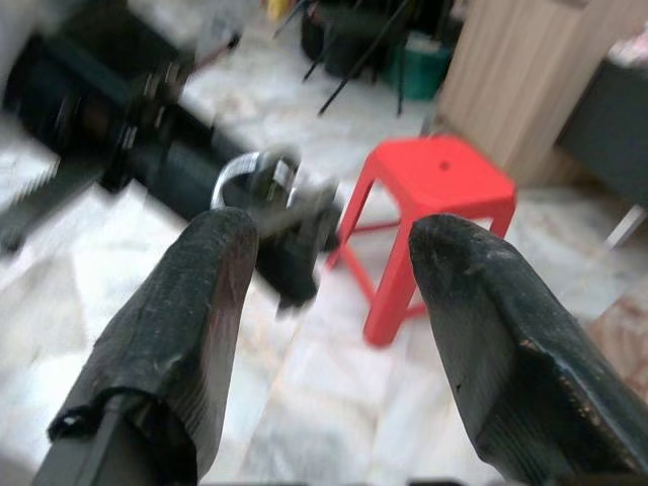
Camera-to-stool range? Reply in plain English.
I'd estimate 85.5 cm.
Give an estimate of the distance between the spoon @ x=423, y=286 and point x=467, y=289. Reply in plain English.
I don't see a spoon.
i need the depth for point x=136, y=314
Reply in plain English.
The camera is 5.8 cm from point x=136, y=314.
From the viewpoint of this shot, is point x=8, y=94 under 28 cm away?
Yep.
